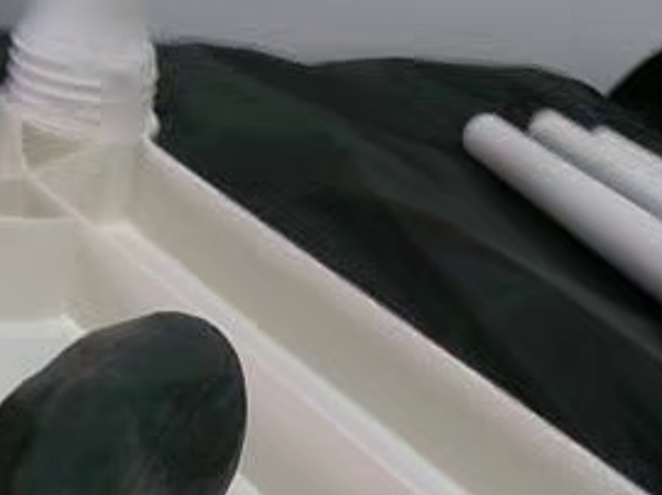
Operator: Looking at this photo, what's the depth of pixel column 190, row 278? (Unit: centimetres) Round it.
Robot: 33 cm
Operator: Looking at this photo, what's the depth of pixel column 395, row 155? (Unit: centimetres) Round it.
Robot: 53 cm
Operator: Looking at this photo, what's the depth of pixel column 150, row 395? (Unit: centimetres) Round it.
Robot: 8 cm
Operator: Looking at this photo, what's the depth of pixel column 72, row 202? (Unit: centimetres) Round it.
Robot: 33 cm
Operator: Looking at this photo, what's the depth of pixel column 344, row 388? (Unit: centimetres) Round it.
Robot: 30 cm
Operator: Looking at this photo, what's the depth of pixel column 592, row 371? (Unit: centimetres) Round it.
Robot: 36 cm
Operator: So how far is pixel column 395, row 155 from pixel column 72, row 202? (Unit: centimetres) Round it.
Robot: 23 cm
